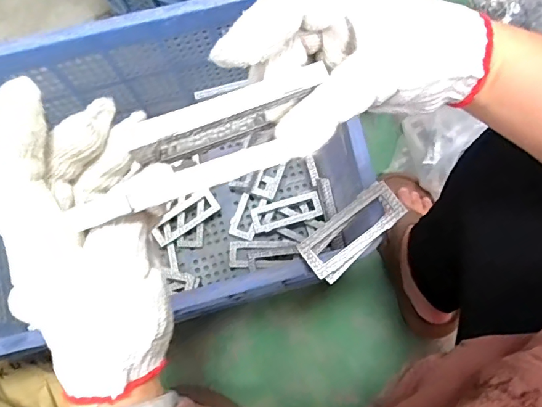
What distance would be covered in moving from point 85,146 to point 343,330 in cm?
56.6

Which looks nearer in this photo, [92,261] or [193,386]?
[92,261]

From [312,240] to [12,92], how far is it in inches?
11.65

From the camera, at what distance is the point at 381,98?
0.809ft

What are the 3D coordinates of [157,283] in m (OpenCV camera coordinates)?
(-0.058, 0.041, 0.242)

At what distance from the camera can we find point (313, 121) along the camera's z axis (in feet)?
0.85

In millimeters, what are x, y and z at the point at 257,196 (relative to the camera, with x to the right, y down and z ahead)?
(-22, -12, 773)

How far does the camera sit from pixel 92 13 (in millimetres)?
892

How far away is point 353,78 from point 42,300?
0.643 ft

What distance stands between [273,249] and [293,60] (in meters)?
0.50

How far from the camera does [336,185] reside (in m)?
0.68

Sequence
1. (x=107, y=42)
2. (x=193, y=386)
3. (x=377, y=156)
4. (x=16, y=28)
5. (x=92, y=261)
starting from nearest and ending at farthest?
1. (x=92, y=261)
2. (x=107, y=42)
3. (x=193, y=386)
4. (x=377, y=156)
5. (x=16, y=28)

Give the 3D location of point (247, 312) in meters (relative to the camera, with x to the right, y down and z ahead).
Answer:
(-0.037, 0.174, 0.733)

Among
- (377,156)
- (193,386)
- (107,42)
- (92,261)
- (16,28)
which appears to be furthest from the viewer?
(16,28)

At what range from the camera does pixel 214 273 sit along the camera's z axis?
0.76m

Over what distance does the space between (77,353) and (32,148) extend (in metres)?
0.10

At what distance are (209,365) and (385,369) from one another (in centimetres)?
27.9

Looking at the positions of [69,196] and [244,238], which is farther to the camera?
[244,238]

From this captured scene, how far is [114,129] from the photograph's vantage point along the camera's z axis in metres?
0.26

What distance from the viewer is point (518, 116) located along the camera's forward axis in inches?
10.52

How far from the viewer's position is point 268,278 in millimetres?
479

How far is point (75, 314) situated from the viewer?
234 millimetres

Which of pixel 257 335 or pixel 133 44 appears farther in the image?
pixel 257 335
